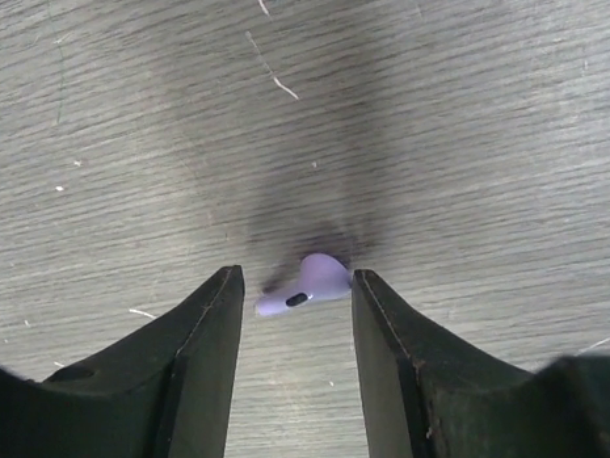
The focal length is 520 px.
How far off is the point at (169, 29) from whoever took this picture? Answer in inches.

about 5.0 inches

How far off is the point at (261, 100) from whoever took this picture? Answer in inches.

about 5.2 inches

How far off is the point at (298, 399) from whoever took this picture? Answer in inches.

about 7.5 inches

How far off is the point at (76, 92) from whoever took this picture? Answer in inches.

about 5.4 inches

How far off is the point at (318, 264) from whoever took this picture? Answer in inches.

about 6.1 inches

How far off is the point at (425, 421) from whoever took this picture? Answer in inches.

about 2.5 inches

